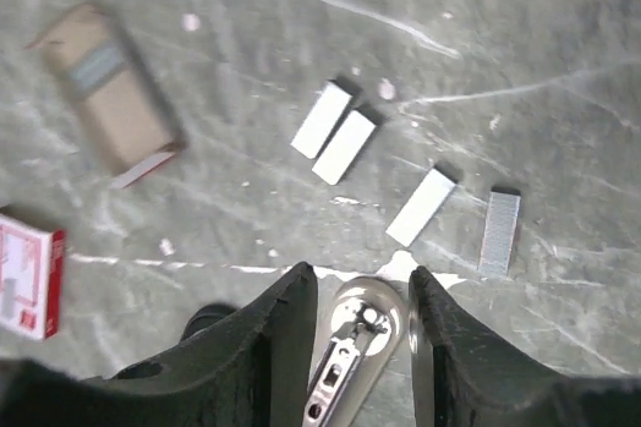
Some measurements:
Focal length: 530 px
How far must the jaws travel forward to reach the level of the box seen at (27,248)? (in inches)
3.1 inches
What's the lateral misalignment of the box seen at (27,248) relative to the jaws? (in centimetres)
18.7 centimetres to the left
